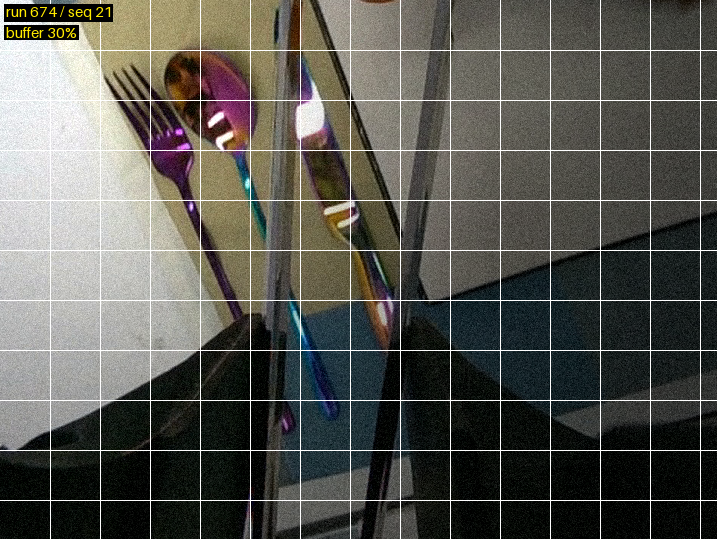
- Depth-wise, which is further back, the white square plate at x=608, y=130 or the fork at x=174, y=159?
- The fork
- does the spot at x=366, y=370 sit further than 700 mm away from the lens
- No
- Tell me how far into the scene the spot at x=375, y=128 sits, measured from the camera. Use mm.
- 281 mm
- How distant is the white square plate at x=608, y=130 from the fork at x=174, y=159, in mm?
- 214 mm
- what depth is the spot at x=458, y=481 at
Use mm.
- 62 mm
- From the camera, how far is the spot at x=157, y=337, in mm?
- 344 mm
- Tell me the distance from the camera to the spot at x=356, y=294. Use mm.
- 318 mm
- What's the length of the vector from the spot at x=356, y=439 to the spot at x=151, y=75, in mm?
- 225 mm
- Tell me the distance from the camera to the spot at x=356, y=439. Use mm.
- 341 mm
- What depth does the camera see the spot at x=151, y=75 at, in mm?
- 300 mm
